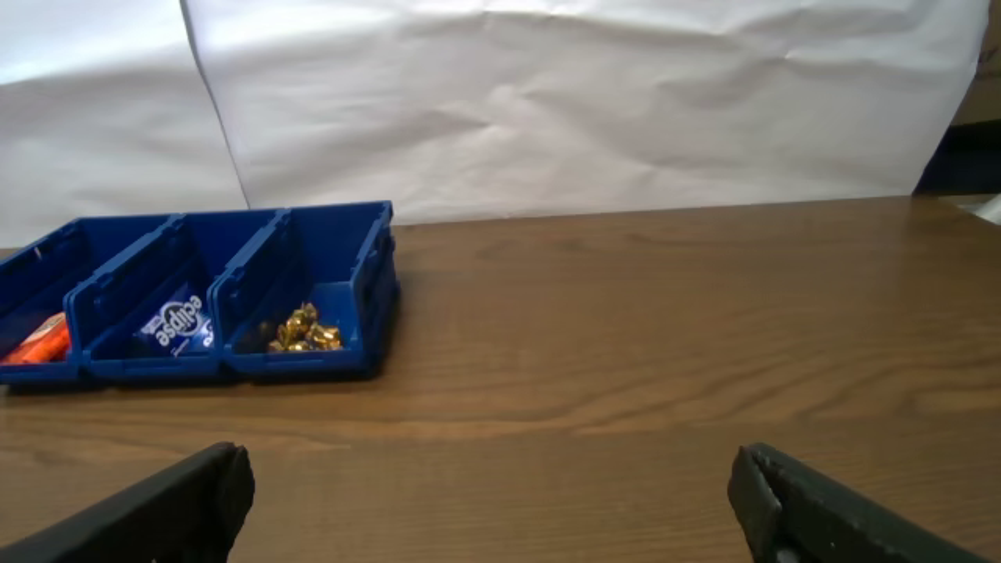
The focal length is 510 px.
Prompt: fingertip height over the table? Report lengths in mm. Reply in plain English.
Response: The drop is 170 mm.

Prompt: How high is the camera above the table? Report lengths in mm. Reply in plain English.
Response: The camera is at 247 mm.

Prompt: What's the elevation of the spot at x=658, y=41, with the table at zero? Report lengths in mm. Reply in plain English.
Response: It's 189 mm up.

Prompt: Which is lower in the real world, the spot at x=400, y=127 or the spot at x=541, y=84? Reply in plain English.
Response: The spot at x=400, y=127 is lower.

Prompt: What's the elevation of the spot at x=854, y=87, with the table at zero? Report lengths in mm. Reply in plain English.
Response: It's 132 mm up.

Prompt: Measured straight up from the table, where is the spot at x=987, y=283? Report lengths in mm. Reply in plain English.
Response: It's 0 mm up.

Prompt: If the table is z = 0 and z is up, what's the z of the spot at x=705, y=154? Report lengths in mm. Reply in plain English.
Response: It's 67 mm up.

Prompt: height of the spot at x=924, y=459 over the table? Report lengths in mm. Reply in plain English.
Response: Its height is 0 mm.

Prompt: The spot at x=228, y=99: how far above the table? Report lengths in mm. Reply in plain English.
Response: Its height is 159 mm.

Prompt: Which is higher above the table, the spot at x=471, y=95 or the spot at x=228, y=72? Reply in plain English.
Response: The spot at x=228, y=72 is higher.

